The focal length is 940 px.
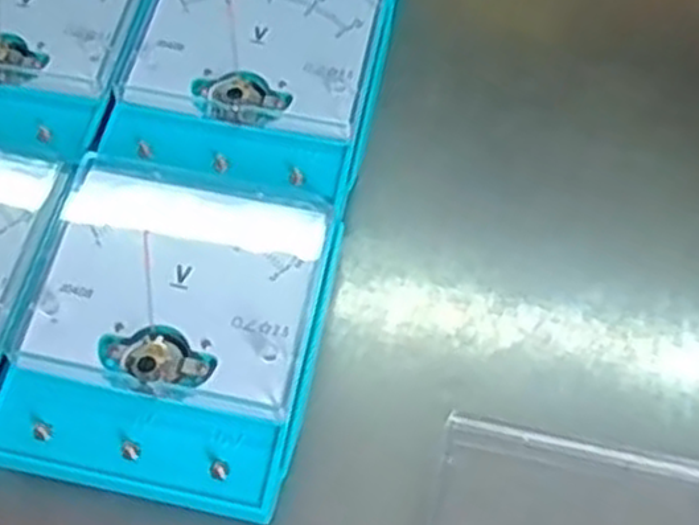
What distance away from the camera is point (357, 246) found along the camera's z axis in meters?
0.374

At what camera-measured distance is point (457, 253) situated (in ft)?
1.246

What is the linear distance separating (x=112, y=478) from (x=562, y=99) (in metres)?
0.251

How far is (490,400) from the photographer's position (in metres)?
0.350

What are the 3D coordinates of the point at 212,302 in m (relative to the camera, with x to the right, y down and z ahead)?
(-0.049, 0.014, 0.329)

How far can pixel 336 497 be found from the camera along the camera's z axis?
0.331m

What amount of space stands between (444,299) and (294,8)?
0.138m

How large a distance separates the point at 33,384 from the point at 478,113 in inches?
8.50

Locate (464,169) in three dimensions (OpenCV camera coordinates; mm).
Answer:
(48, -39, 397)

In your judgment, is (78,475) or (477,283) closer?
(78,475)

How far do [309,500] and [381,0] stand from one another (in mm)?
203

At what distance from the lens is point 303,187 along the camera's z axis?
1.164 feet

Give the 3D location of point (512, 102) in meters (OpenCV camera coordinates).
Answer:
(0.071, -0.071, 0.414)

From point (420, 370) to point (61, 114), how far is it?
0.174 metres

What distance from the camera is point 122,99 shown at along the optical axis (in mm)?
370

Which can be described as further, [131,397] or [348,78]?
[348,78]

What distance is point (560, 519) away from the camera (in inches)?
13.05

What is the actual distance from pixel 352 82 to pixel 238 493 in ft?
0.547

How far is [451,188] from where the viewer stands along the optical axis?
0.392m

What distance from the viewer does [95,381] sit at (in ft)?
1.032
